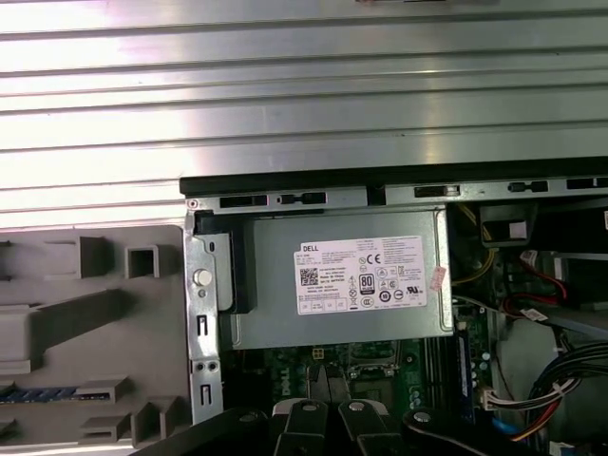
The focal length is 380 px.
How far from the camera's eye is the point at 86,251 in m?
0.343

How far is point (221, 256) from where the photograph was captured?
0.211 m

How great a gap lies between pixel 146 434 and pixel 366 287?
0.866ft

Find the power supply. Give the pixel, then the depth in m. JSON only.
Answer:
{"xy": [285, 285], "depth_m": 0.223}

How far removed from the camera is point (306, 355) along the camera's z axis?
14.14 inches

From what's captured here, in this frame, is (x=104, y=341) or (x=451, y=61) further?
(x=451, y=61)

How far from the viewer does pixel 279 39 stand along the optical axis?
39.2cm

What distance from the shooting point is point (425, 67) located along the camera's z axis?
0.395 m

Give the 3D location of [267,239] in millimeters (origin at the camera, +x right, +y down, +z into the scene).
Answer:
(-22, 4, 224)

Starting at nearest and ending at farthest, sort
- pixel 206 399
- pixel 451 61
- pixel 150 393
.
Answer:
pixel 206 399
pixel 150 393
pixel 451 61

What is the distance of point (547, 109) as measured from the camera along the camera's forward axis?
0.395 meters

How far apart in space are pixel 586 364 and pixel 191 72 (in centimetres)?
45.0

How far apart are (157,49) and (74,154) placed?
138mm

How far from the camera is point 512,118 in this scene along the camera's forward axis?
394 millimetres

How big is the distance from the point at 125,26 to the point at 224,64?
0.111 m

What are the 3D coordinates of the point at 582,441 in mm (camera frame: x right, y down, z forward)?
(282, 211, 377)

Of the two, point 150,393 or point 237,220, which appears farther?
point 150,393

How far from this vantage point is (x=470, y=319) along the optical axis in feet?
1.196
